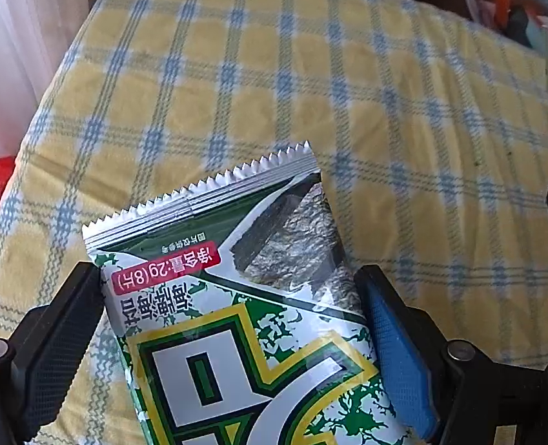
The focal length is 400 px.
What's the range from the camera to the point at (337, 157)? Reply in plain English.

The point at (337, 157) has a depth from the camera of 0.182 metres.

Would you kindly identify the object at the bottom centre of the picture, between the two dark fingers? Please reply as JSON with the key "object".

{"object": "snack packet"}

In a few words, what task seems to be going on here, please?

Gripping a snack packet

Distance from camera to the point at (527, 100) minus distance to the point at (106, 278): what is it? Reply in plain English.

The front-to-back separation from the point at (106, 278) back to the point at (527, 100) is 0.126 metres.

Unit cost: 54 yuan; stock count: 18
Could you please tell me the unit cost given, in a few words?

54 yuan

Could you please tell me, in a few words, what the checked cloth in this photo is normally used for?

Covering a table

